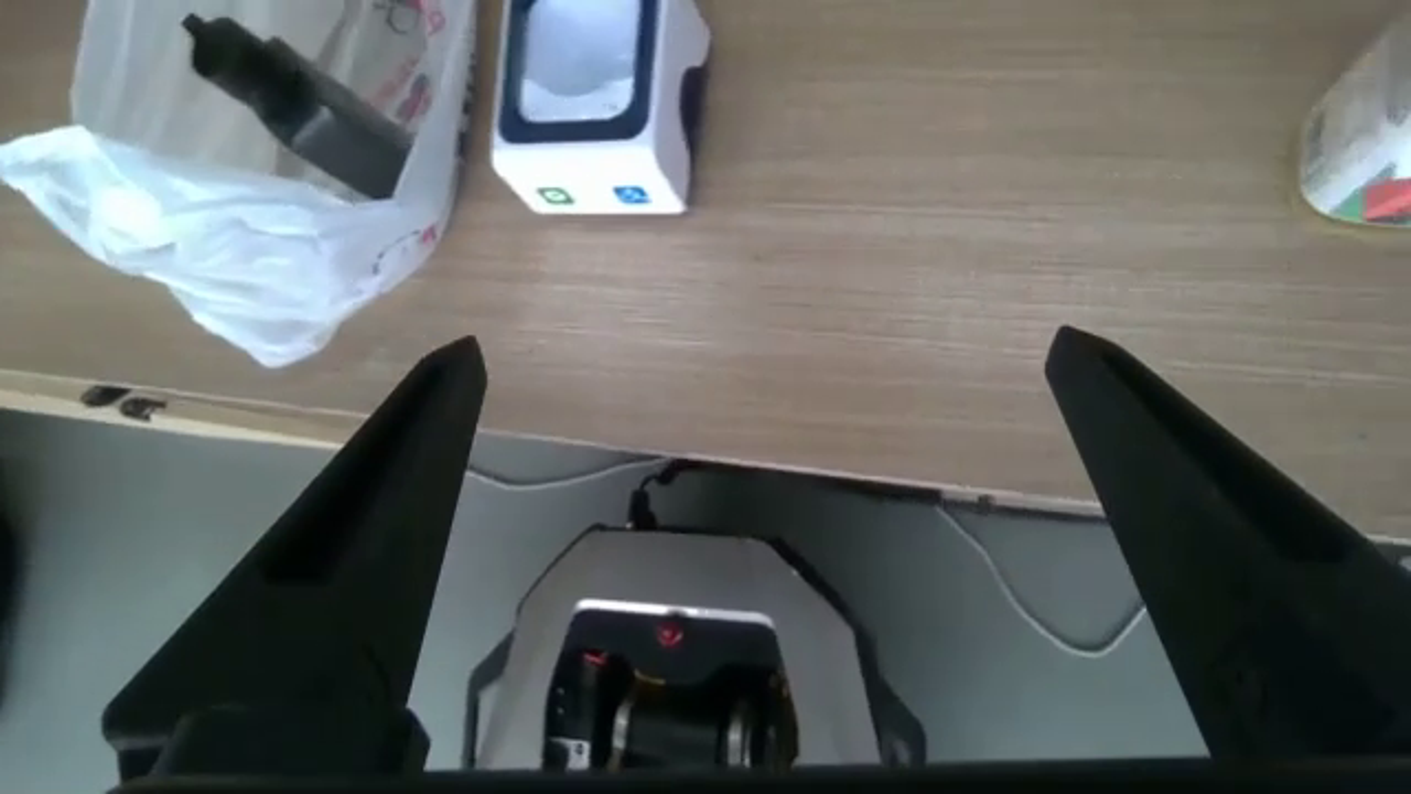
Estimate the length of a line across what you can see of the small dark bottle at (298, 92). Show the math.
True size ~ 4.1 cm
Opposite edges: (271, 130), (317, 68)
Size in the image = sqrt((317 - 271)**2 + (130 - 68)**2) = 77 px
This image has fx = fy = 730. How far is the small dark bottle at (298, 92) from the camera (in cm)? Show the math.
Depth = focal length * true size / size in the image = 730 * 4.1 / 77 = 38.9 cm
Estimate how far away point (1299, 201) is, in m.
0.318
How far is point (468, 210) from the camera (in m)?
0.422
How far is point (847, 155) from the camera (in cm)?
37.3
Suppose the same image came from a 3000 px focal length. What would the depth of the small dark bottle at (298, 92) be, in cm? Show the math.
Depth = focal length * true size / size in the image = 3000 * 4.1 / 77 = 159.7 cm
